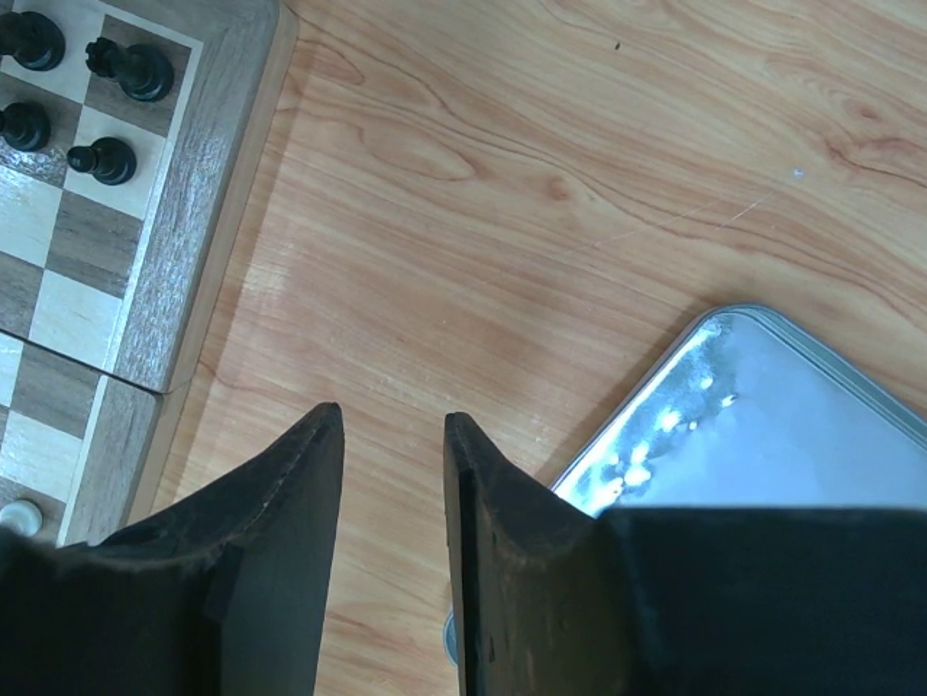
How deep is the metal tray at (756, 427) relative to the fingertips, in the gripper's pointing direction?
46 mm
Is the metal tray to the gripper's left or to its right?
Right
